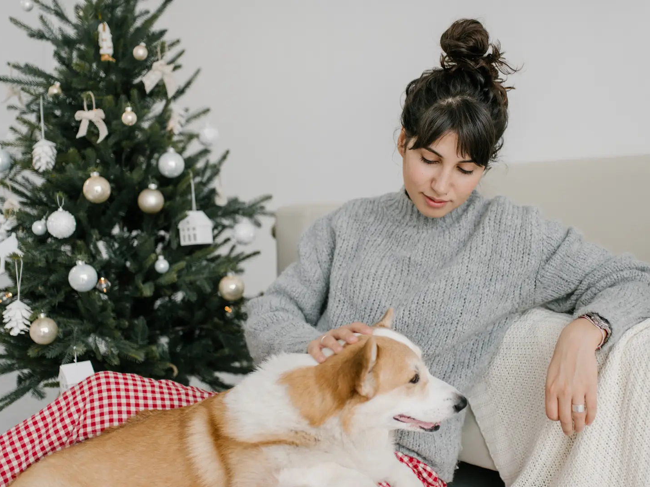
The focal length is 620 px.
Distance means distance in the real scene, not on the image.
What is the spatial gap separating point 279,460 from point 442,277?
578 mm

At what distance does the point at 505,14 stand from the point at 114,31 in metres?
1.68

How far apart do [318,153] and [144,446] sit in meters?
2.61

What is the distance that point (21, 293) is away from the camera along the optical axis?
2.03m

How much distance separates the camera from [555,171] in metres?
2.10

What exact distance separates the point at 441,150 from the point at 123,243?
4.10 ft

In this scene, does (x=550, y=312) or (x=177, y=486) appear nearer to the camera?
(x=177, y=486)

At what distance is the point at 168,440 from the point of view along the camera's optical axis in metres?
1.26

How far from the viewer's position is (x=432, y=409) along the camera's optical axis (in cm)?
122

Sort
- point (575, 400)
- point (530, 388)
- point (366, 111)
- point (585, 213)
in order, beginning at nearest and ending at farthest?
point (575, 400) → point (530, 388) → point (585, 213) → point (366, 111)

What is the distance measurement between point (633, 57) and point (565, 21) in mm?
337

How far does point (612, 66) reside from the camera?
2488mm

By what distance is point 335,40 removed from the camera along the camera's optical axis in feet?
11.4

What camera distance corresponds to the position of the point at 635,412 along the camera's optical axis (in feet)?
3.78

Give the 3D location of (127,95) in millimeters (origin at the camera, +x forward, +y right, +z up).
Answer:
(2224, -698, 524)

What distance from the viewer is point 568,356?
1.18 m

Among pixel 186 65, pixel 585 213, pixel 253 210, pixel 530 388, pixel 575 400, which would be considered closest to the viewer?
pixel 575 400

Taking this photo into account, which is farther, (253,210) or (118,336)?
(253,210)

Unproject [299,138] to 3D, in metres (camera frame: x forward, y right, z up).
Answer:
(3.73, -0.15, 0.63)

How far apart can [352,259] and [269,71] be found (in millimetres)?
2449

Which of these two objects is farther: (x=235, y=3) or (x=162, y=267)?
(x=235, y=3)

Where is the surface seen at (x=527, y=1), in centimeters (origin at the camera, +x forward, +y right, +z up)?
(271, 89, 107)

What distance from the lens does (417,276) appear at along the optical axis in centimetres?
152
